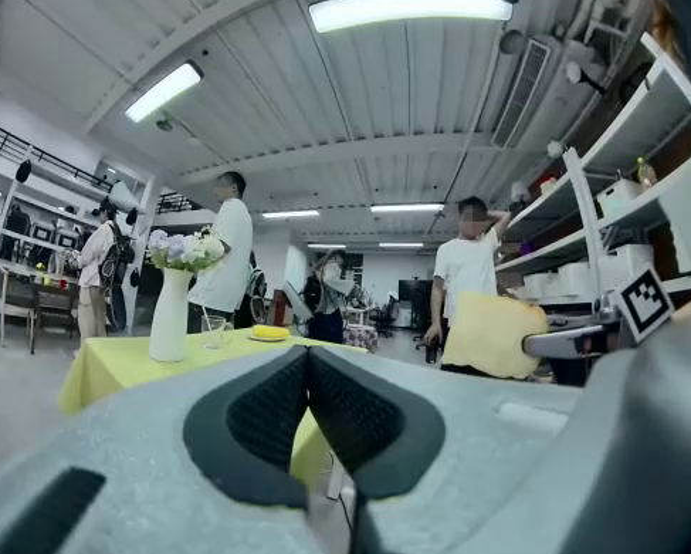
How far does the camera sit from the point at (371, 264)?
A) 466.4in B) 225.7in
B

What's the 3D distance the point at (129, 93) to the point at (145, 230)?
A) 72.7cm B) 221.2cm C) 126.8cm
B

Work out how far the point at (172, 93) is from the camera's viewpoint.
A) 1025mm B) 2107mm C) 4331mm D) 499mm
A

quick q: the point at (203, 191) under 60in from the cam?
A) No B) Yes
A

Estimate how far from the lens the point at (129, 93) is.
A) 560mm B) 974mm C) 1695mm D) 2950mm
B

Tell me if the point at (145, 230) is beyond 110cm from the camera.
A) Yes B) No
A

